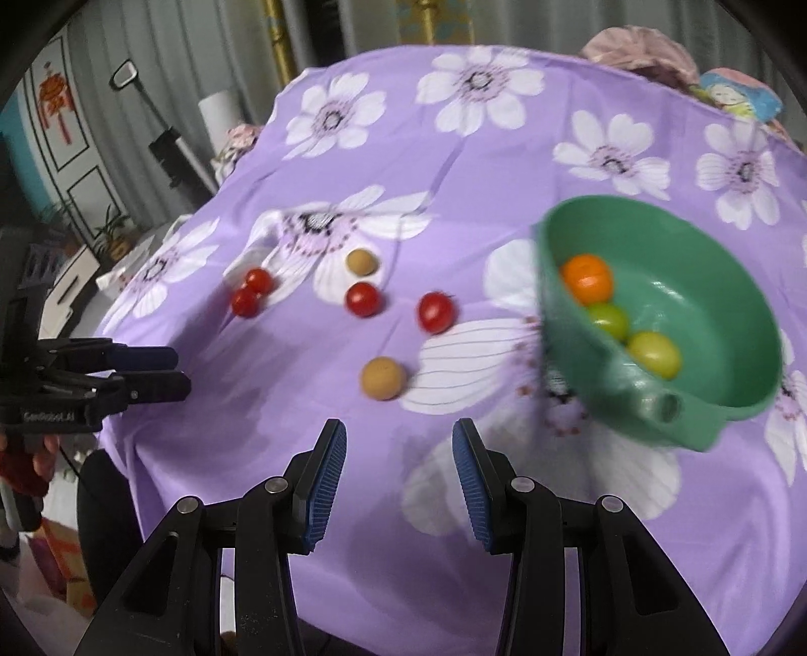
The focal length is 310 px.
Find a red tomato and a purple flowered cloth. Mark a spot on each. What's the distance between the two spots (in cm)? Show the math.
Red tomato: at (435, 308), depth ≈ 21.2 cm
Purple flowered cloth: at (424, 158), depth ≈ 43.4 cm
Offset across the image ≈ 27.7 cm
Depth offset = 43.4 − 21.2 = 22.2 cm
Distance = √(offset across the image² + depth offset²) = √(27.7² + 22.2²) = 35.5 cm
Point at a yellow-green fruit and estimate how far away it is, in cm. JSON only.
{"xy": [654, 351], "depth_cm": 15.3}
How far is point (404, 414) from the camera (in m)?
0.185
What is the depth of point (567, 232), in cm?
19.9
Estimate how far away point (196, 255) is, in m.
0.361
